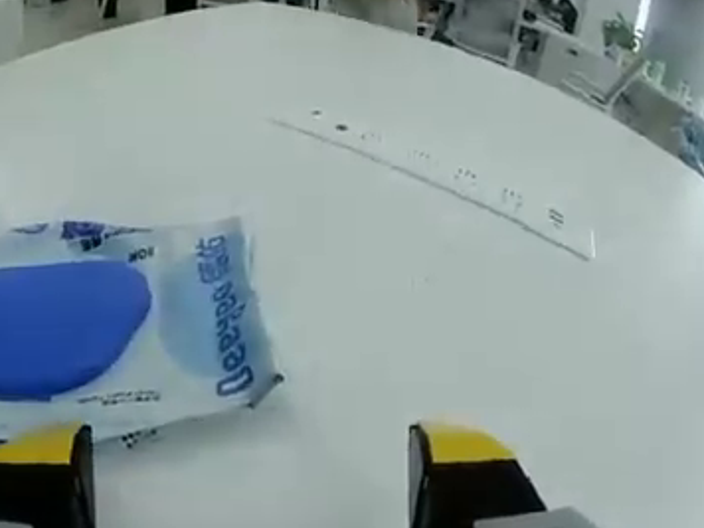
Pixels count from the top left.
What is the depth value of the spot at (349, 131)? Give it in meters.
0.343 m
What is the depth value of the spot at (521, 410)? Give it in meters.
0.175 m
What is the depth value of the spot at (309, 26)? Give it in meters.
0.668 m
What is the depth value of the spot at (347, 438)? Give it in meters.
0.151 m
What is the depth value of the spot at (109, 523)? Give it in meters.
0.103 m
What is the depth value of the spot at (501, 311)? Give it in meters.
0.221 m
